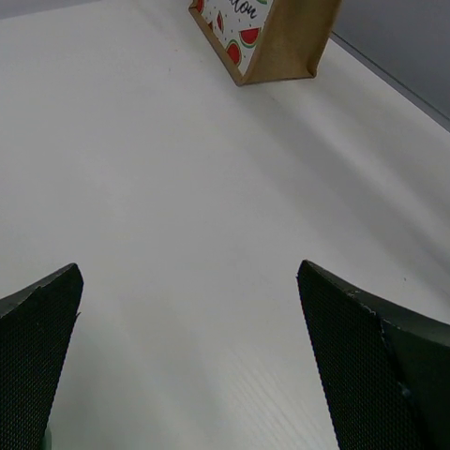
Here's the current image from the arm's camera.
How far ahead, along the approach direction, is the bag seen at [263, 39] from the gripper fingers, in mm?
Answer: 406 millimetres.
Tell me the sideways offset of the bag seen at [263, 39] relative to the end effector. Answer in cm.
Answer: Right 9.5 centimetres.
